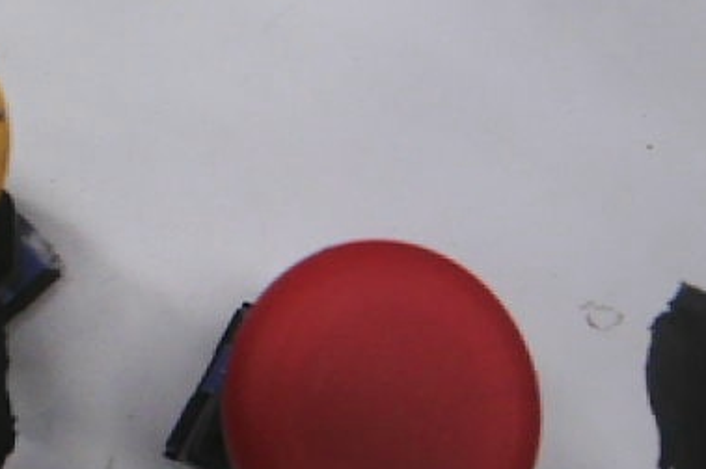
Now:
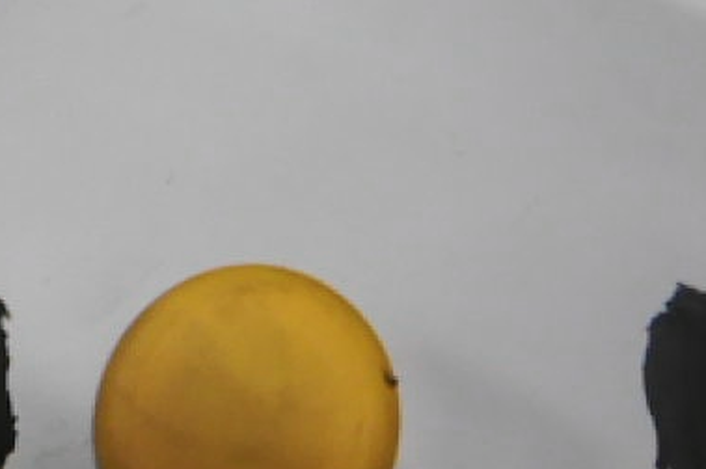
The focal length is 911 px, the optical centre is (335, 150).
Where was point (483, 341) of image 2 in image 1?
[221, 143]
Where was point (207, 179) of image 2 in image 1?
out of view
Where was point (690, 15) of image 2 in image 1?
out of view
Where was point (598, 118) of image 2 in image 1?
out of view
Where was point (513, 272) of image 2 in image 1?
[261, 77]
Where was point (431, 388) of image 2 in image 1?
[160, 187]
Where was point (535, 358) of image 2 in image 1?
[274, 162]
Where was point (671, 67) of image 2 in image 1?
out of view
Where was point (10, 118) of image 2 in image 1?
out of view
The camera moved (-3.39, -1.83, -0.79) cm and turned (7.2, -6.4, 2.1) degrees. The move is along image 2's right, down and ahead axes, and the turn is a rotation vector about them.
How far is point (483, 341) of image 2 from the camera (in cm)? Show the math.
Same point in image 1: (221, 143)
Lens distortion: small
Without the rotation = (221, 143) rotated by (-7.2, 6.4, -2.1) degrees = (325, 260)
Shift in x = 325 - 483 = -158 px
Pixels from centre = 325 - 335 = -10 px
Depth = (focal length * move right - pixels from centre * move ahead) / shift = (911 * (-3.39) - (-10) * (-0.79)) / (-158) = (-3088.29 - 7.9) / (-158) = -3096.19 / (-158) = 19.6 cm
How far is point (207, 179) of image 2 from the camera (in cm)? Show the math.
Same point in image 1: out of view, so can't triangulate
Depth: about 20.7 cm
